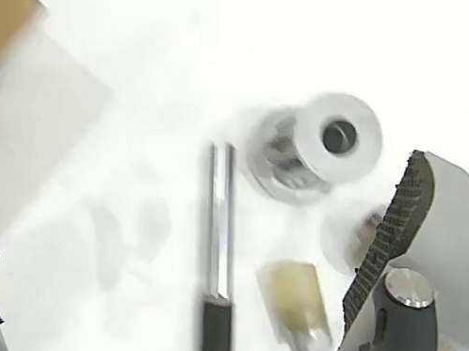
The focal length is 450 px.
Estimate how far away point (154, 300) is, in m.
0.260
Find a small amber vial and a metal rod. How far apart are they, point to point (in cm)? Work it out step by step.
Small amber vial: at (293, 297), depth ≈ 24.9 cm
Metal rod: at (218, 233), depth ≈ 26.7 cm
Offset across the image ≈ 5.2 cm
Depth offset = 26.7 − 24.9 = 1.8 cm
Distance = √(offset across the image² + depth offset²) = √(5.2² + 1.8²) = 5.5 cm
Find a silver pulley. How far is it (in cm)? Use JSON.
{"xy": [318, 144], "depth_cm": 22.0}
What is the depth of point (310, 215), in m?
0.278
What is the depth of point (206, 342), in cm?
24.5
